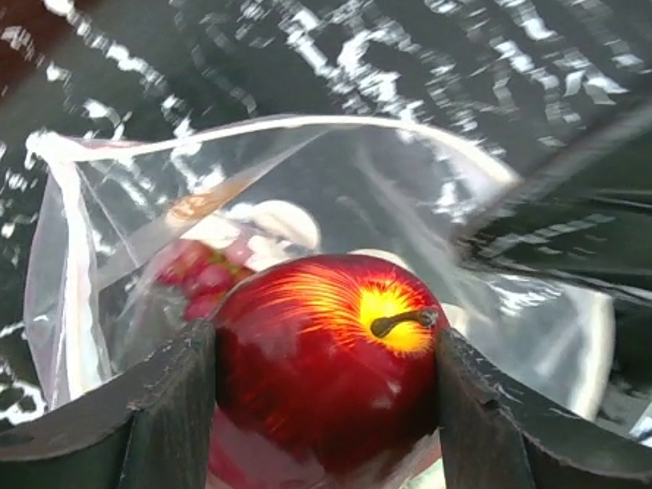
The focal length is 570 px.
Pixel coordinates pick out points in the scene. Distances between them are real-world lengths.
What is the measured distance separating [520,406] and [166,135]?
1.063ft

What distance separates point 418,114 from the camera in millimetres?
413

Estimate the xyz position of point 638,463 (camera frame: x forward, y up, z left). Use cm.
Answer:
(6.2, -2.5, -3.5)

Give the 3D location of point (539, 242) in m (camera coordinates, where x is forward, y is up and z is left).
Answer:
(0.146, 0.001, -0.055)

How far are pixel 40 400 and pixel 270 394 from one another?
0.828 feet

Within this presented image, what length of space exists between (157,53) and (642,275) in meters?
0.333

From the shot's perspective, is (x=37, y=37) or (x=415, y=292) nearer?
(x=415, y=292)

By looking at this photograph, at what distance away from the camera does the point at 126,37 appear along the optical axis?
1.237 ft

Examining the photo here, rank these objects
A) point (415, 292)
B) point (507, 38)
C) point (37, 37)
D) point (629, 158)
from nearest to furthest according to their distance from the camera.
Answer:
point (629, 158)
point (415, 292)
point (37, 37)
point (507, 38)

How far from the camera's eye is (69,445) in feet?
0.225

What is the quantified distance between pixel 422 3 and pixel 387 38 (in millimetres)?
43

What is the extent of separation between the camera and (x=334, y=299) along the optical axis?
139mm

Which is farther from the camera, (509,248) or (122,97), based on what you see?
(122,97)

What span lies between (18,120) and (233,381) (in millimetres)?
293

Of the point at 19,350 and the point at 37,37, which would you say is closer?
the point at 19,350

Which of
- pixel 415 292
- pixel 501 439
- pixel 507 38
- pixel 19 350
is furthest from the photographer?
pixel 507 38

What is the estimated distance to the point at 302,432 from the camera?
130 mm

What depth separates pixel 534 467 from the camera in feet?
0.233

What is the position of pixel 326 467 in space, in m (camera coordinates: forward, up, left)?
(0.132, -0.052, 0.000)

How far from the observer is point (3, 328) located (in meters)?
0.329

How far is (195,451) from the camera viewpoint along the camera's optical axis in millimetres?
113

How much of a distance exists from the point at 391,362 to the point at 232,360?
3.8cm

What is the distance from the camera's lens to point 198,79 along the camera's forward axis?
0.382 m
